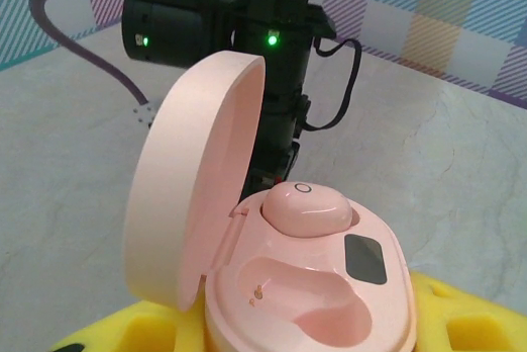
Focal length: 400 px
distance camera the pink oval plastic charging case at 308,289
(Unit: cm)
7.3
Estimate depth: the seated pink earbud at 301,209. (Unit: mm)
87
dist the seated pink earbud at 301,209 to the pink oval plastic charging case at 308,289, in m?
0.019
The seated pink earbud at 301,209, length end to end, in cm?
2.0
